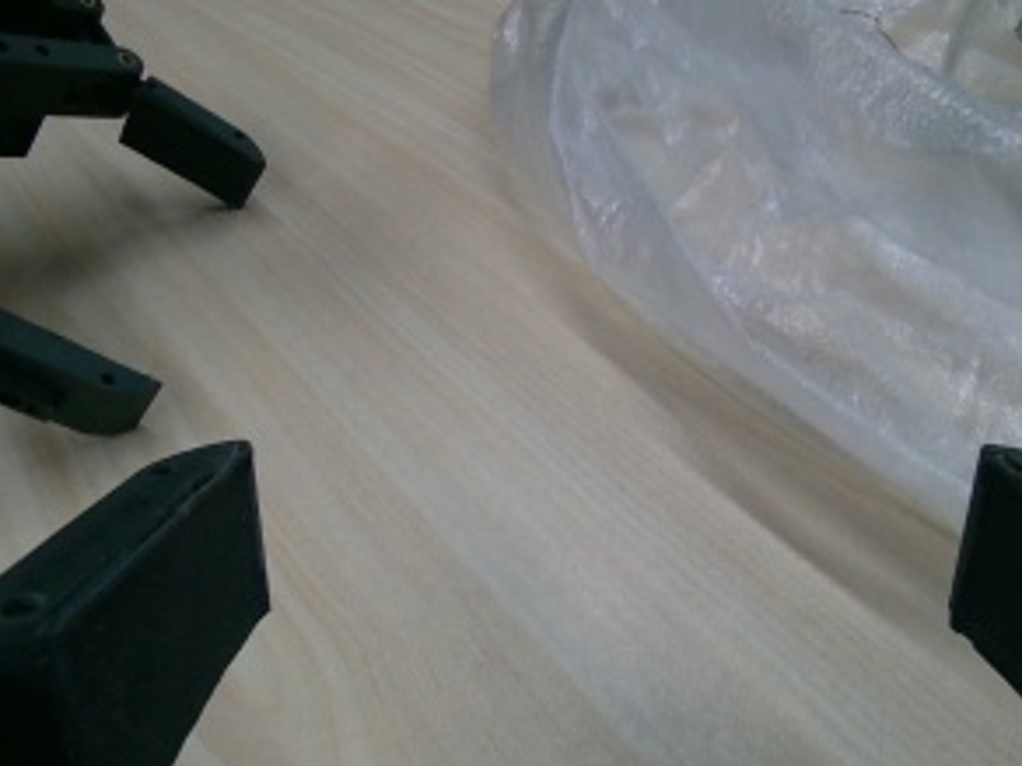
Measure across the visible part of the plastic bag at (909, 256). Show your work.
Physical size ≈ 6.2 cm
Edges: (801, 414), (1007, 114)
Apparent size = √((1007 - 801)² + (414 - 114)²) = 364 px
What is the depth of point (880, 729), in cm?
13.7
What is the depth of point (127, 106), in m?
0.233
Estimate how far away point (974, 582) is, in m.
0.090
